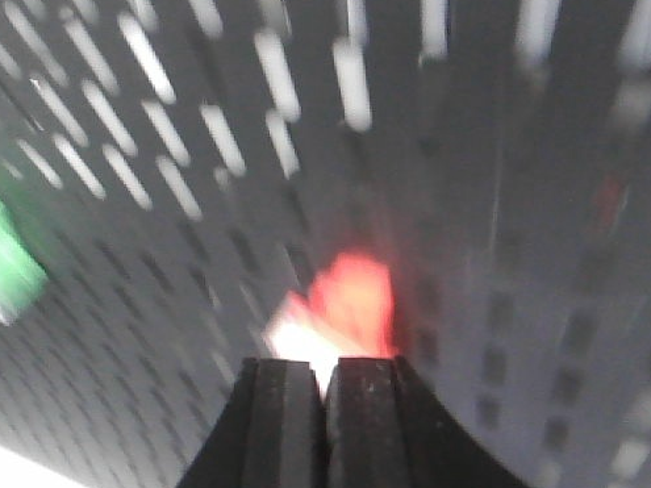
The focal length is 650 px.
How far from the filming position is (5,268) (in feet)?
0.654

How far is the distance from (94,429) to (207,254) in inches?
5.65

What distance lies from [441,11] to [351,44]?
0.018 m

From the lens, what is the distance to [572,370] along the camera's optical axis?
0.148 metres

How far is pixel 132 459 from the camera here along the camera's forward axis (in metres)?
0.280

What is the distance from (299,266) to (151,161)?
47 millimetres

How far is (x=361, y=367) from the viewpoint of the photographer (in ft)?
0.367

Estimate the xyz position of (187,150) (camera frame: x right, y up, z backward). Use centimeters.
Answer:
(-3.4, 2.3, -16.0)

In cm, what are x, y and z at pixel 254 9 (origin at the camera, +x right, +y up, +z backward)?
(-1.4, 4.7, -12.9)

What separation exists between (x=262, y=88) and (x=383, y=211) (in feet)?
0.124

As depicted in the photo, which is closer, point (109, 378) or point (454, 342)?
point (454, 342)

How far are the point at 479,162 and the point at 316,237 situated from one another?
0.048 metres

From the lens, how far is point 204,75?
0.144 meters

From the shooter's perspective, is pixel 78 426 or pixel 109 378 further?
pixel 78 426

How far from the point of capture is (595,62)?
0.110 meters

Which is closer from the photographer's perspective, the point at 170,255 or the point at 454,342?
the point at 454,342

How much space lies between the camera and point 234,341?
197mm

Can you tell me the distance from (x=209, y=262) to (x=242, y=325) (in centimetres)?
2.3

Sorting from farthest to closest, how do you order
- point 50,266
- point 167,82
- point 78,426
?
point 78,426 > point 50,266 > point 167,82

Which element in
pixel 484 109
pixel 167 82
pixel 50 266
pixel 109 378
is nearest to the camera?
pixel 484 109

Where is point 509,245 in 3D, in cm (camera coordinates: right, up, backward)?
(3.8, 0.0, -13.6)

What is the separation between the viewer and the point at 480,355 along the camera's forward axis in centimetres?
15.8

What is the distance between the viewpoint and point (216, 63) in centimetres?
14.1
